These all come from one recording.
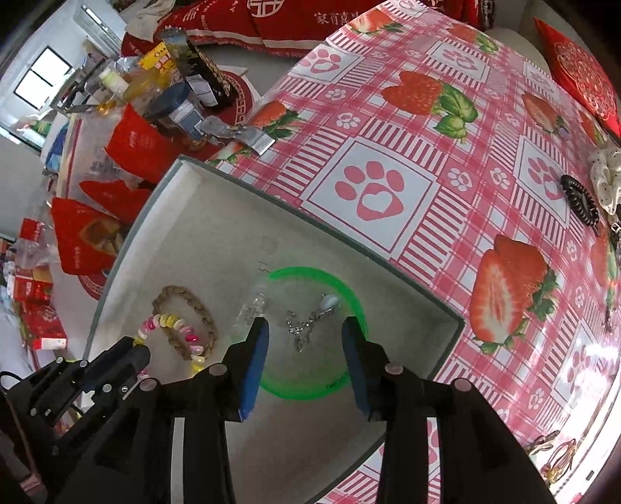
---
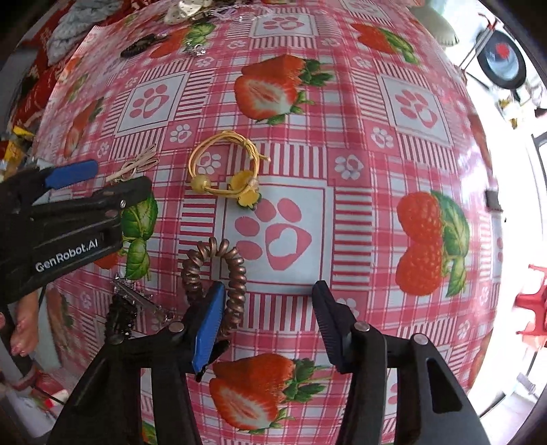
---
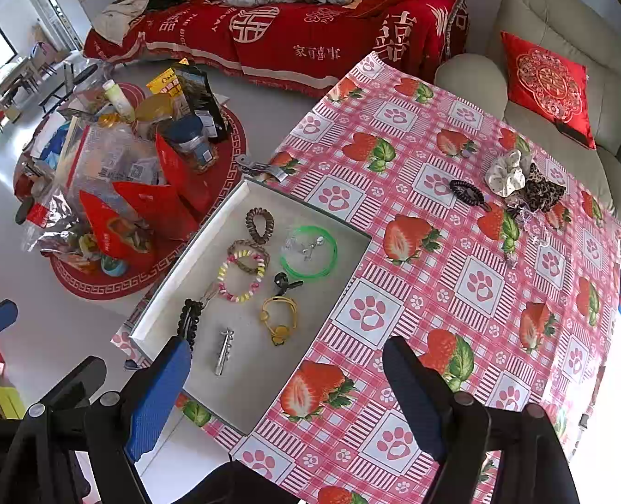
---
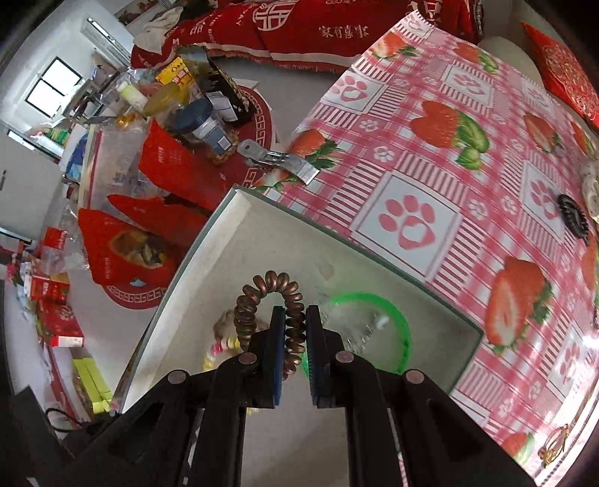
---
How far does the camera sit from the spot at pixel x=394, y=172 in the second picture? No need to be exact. roughly 13 centimetres
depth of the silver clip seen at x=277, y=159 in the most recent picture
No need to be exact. roughly 21 centimetres
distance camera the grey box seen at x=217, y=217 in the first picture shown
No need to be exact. roughly 16 centimetres
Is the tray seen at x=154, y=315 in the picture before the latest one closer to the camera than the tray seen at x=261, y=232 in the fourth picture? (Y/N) N
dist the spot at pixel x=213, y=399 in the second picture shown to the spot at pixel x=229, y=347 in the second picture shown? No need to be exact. roughly 6 centimetres
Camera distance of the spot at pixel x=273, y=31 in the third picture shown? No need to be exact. roughly 100 centimetres
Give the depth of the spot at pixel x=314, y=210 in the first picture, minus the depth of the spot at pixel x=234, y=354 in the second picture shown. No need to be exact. 3 centimetres
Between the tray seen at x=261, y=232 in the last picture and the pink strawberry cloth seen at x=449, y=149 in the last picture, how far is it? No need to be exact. roughly 19 centimetres
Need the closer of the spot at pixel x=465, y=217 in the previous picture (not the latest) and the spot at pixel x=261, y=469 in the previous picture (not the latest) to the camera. the spot at pixel x=261, y=469 in the previous picture (not the latest)
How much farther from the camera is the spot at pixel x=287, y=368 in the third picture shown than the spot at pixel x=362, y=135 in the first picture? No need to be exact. 17 centimetres
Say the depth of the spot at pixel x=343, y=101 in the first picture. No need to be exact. roughly 17 centimetres
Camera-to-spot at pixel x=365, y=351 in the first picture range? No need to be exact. roughly 9 centimetres
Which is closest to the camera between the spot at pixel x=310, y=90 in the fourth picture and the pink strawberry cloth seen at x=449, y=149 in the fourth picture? the pink strawberry cloth seen at x=449, y=149 in the fourth picture
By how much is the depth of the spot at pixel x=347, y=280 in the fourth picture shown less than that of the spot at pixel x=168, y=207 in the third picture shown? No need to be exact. 35 centimetres
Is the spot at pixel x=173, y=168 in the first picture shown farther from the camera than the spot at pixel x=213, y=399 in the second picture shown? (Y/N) Y
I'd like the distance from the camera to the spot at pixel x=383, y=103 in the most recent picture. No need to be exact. roughly 19 centimetres
